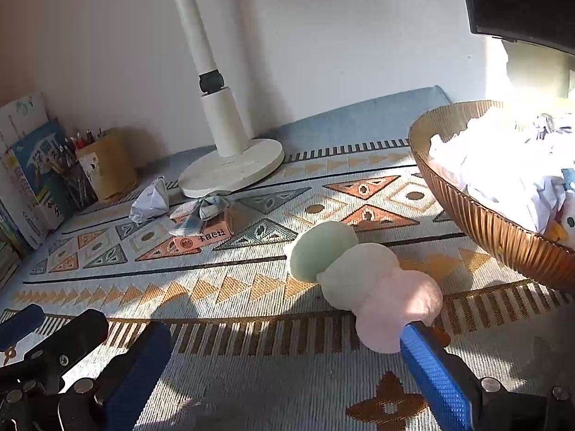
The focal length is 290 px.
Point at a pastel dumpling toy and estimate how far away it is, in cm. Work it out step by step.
Pixel: (349, 279)
Edges: (327, 302), (384, 246)
Apparent size = √((384 − 327)² + (302 − 246)²) = 80 px
Physical size ≈ 5.0 cm
Distance = focal length × physical size ÷ apparent size = 290 × 5.0 ÷ 80 = 18.1 cm
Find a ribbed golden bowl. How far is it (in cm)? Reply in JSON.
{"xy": [493, 237], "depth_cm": 12.0}
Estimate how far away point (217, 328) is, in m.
0.190
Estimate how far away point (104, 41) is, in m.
0.352
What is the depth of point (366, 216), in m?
0.247
